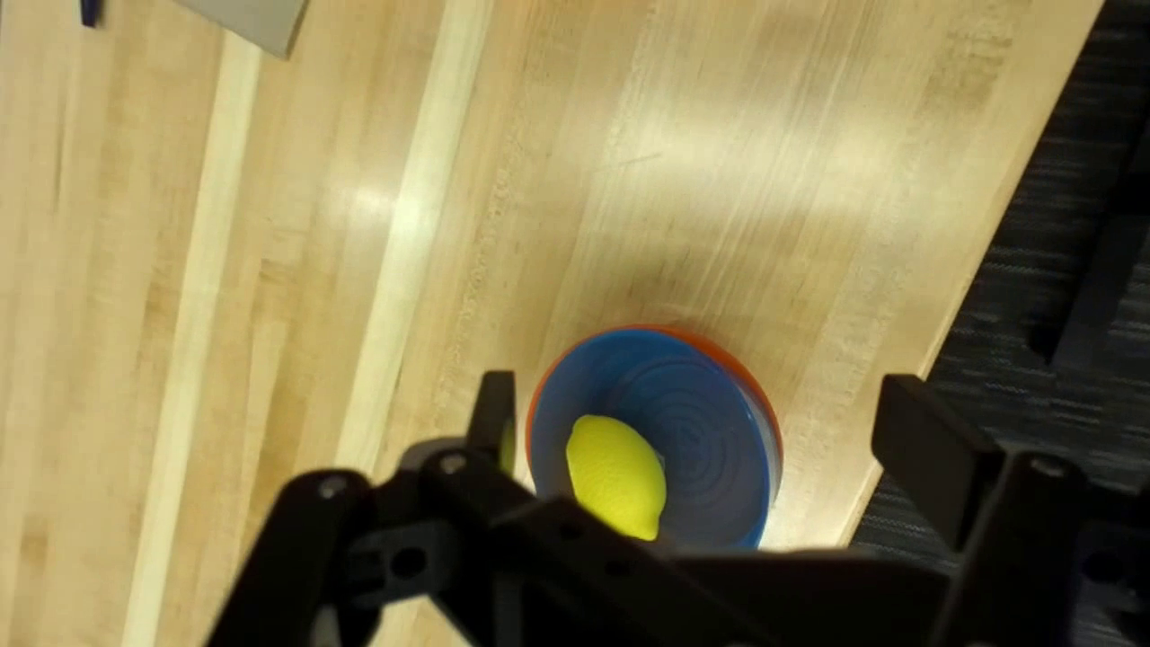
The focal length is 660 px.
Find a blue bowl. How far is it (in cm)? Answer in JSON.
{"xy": [632, 376], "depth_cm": 30.9}
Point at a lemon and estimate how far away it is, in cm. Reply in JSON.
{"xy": [613, 459], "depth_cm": 30.6}
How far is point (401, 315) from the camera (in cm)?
39.0
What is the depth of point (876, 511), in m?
1.338
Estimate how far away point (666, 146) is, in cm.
33.3
